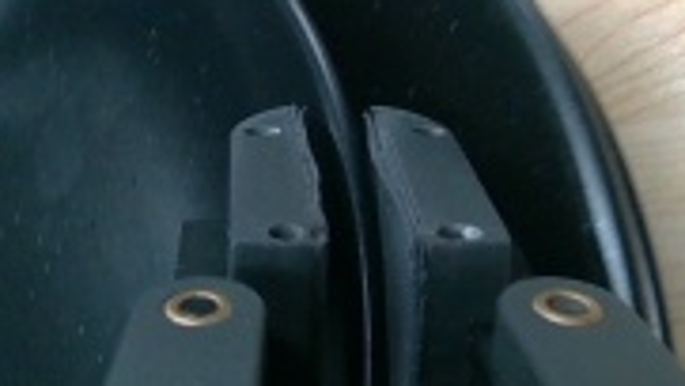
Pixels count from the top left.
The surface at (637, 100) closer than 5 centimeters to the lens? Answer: no
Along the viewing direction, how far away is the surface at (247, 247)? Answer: 7.5 centimeters
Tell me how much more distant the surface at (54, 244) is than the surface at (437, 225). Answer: 9.5 centimeters
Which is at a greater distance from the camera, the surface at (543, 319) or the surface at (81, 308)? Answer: the surface at (81, 308)
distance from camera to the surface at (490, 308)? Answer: 7.6 centimeters
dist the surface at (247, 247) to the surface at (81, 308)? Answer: 9.9 centimeters
